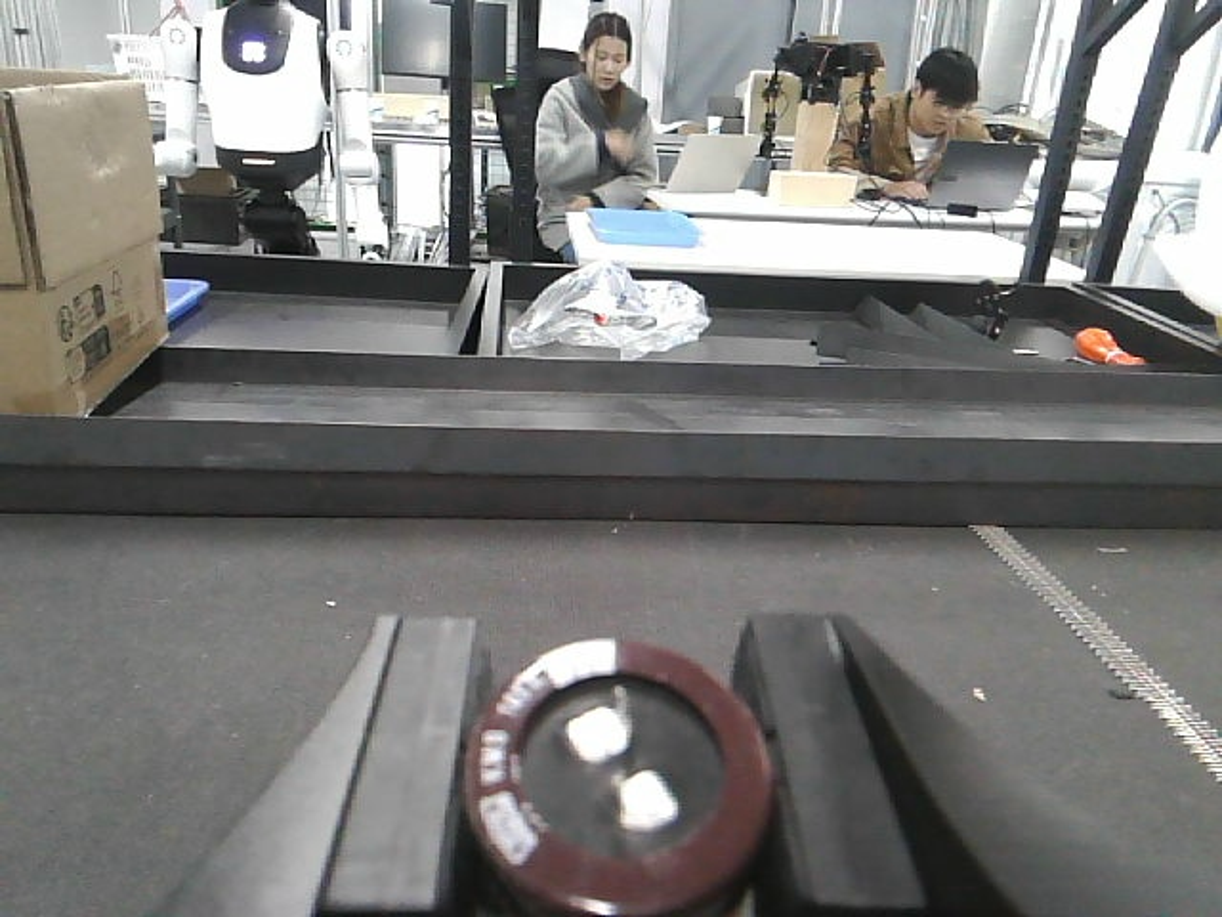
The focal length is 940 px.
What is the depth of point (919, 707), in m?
0.10
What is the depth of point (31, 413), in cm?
68.5
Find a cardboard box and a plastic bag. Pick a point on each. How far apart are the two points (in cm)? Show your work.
Cardboard box: pixel (83, 291), depth: about 72.1 cm
Plastic bag: pixel (596, 306), depth: about 136.8 cm
Gap across the image: about 39.0 cm
Depth gap = 136.8 - 72.1 = 64.7 cm
Distance = sqrt(gap across the image^2 + depth gap^2) = sqrt(39.0^2 + 64.7^2) = 75.5 cm
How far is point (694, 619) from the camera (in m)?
0.61
